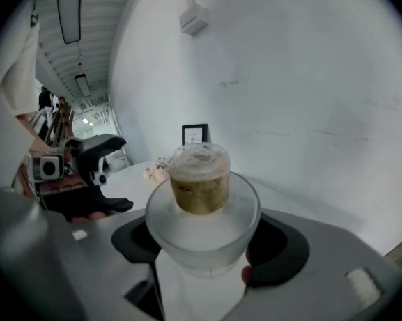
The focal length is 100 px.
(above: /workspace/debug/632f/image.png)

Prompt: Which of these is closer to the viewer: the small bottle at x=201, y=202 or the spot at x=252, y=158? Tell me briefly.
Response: The small bottle at x=201, y=202, by the look of it.

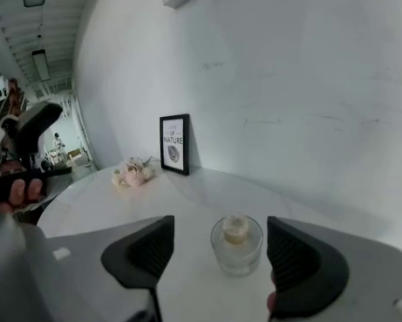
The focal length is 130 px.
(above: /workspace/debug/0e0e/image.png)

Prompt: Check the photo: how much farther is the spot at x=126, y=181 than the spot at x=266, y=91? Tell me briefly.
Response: Close to 0.210 m.

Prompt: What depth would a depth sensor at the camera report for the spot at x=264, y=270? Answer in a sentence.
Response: I'd say 0.149 m.

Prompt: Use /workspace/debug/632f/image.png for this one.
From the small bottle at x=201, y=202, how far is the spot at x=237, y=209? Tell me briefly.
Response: Looks like 0.032 m.

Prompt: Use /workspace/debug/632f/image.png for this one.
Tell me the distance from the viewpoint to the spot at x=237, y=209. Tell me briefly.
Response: Maybe 0.083 m.

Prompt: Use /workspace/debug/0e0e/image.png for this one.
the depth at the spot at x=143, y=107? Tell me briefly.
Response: Depth: 0.561 m.

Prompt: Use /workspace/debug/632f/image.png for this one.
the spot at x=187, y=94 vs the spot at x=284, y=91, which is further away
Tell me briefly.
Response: The spot at x=187, y=94, by depth.

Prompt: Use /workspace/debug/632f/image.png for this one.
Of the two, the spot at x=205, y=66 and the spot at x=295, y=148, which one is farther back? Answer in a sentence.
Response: I'd go with the spot at x=205, y=66.

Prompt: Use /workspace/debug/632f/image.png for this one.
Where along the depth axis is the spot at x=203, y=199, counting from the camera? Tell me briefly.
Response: 0.079 m or so.

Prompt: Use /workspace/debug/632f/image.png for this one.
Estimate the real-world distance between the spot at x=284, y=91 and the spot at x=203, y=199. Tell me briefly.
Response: Estimated: 0.283 m.

